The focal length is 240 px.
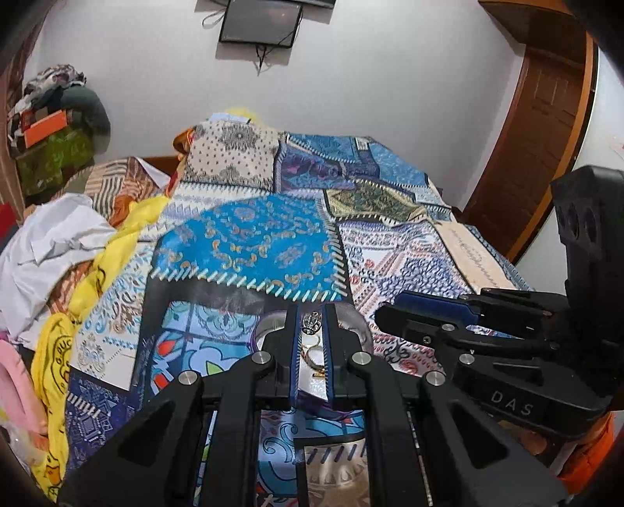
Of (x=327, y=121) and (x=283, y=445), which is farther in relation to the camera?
(x=327, y=121)

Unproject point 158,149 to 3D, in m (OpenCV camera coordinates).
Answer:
(-0.967, -0.637, 1.172)

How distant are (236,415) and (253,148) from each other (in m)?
0.582

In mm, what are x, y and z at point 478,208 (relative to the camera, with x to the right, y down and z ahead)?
(1533, -401, 1811)

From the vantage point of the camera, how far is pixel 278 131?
0.640 m

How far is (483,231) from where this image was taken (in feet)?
5.678

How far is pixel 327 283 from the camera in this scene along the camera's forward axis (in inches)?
10.67

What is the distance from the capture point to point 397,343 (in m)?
0.198

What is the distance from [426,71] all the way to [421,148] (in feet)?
2.025

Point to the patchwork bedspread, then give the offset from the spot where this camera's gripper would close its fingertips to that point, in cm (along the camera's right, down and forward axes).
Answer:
(249, 242), offset (-7.6, -4.6, 15.3)

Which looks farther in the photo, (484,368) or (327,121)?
(327,121)

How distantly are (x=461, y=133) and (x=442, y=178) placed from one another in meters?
0.459

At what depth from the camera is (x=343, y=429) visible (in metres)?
0.148

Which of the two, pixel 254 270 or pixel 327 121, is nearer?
pixel 254 270

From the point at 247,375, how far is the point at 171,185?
24.15 inches

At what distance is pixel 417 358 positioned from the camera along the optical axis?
0.176 metres

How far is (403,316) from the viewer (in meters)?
0.127

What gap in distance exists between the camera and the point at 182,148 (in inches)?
23.14

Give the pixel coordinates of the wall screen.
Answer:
(260, 21)
